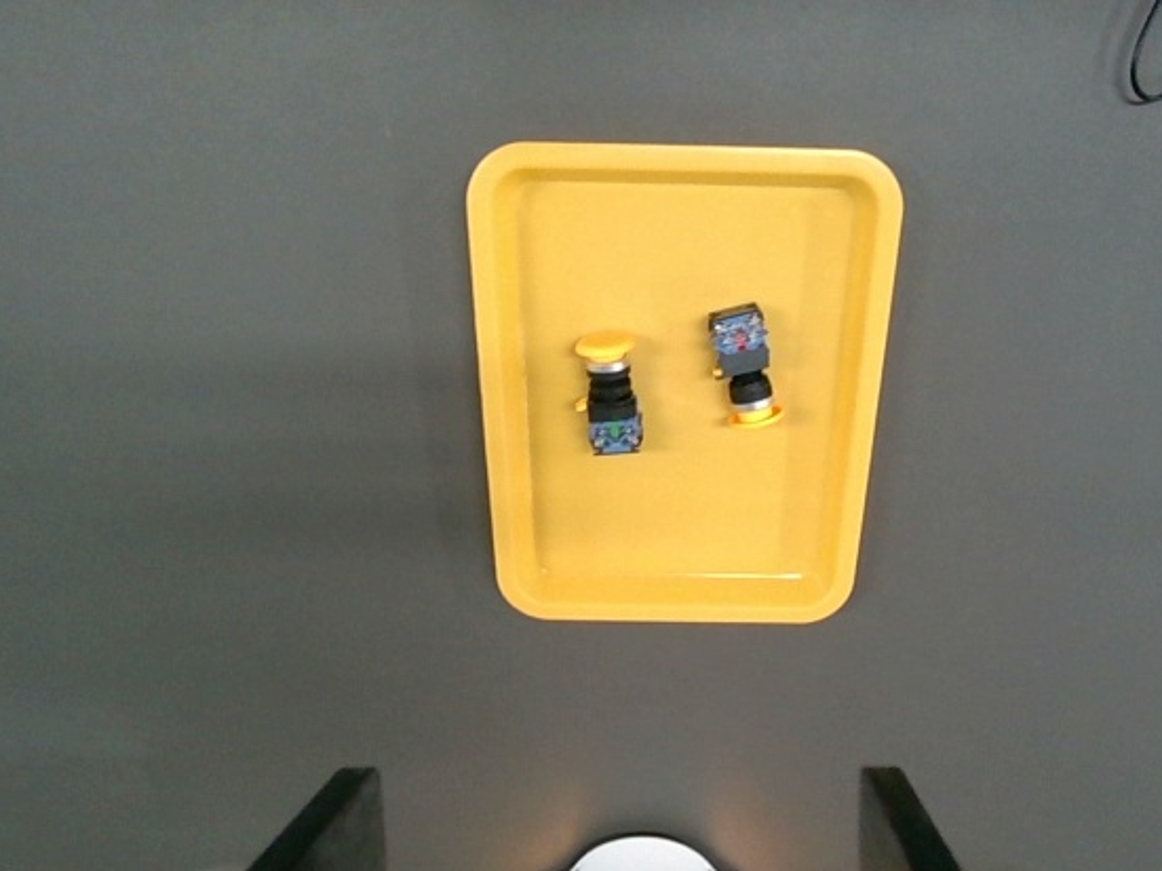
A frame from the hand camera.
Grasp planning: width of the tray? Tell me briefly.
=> Around 10.4 inches, I'd say.
